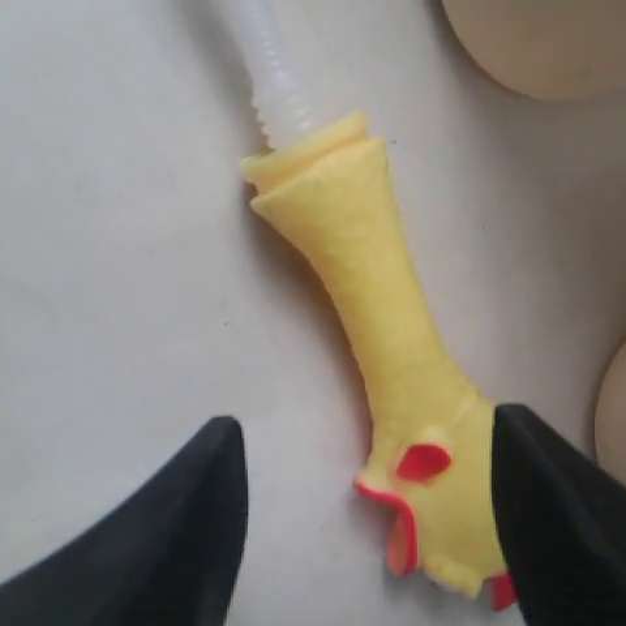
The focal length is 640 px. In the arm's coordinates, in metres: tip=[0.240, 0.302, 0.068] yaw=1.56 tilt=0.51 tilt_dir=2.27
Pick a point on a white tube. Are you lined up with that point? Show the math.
White tube: pixel (269, 72)
Going straight down, the gripper lands at: (265, 392)
Offset right in the image ≈ -0.006 m
Offset up in the image ≈ 0.087 m
Image right, in the arm's axes = (cos(yaw), sin(yaw)) = (cos(1.56), sin(1.56)) = (0.011, 1.000)
Image up, in the arm's axes = (-sin(yaw), cos(yaw)) = (-1.000, 0.011)
Move = offset right × image right + offset up × image up = -0.006 × (0.011, 1.000) + 0.087 × (-1.000, 0.011) = (-0.087, -0.005) m
Target = tip + move = (0.240, 0.302) + (-0.087, -0.005) = (0.153, 0.297) m
Distance to move = √((-0.087)² + (-0.005)²) = 0.087 m
Lined up (within 0.02 m)? 0.087 ≥ 0.02, so no
